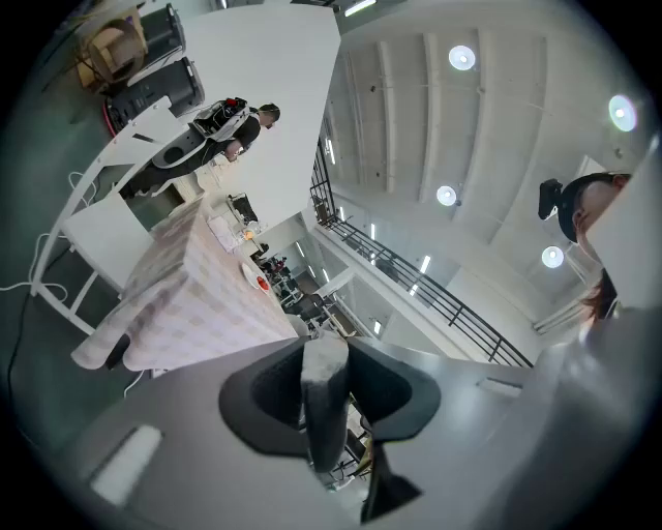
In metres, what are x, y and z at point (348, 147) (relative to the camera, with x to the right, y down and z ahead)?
(0.720, -4.630, 5.483)

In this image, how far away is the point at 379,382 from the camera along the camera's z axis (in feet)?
0.221

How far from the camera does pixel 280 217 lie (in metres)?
3.031

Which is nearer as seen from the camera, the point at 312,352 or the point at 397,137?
the point at 312,352

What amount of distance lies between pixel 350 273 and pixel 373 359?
13.128 ft

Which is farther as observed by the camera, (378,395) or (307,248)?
(307,248)

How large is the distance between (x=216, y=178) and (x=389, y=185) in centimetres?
534.4

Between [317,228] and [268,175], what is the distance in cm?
313.1

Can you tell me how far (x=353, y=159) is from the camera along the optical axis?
5.733 meters

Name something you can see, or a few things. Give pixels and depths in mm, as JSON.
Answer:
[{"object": "red-topped plate", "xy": [263, 283], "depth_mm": 771}]

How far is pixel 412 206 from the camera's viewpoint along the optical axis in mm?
4829

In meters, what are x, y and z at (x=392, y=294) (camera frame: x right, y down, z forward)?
(1.457, 0.765, 3.473)

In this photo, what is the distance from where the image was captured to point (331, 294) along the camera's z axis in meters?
3.883

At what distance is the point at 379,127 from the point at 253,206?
4863 millimetres

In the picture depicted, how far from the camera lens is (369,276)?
3879mm

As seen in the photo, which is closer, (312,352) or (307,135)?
(312,352)

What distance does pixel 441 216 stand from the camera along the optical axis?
4.134m

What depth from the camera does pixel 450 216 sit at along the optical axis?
393.0 cm
